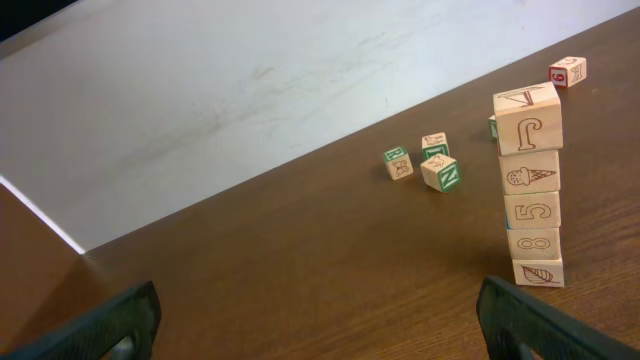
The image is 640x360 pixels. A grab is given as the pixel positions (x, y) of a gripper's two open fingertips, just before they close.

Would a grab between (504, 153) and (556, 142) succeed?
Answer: No

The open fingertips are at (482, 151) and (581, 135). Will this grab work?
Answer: Yes

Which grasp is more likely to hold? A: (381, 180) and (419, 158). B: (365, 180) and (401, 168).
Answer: A

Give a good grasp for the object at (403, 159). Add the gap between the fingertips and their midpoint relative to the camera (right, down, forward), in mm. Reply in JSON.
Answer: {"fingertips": [[381, 174], [417, 161]], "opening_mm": 52, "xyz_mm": [108, -17, 445]}

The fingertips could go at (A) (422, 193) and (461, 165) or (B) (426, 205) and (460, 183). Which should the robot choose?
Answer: A

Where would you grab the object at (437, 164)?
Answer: [[420, 174], [466, 184]]

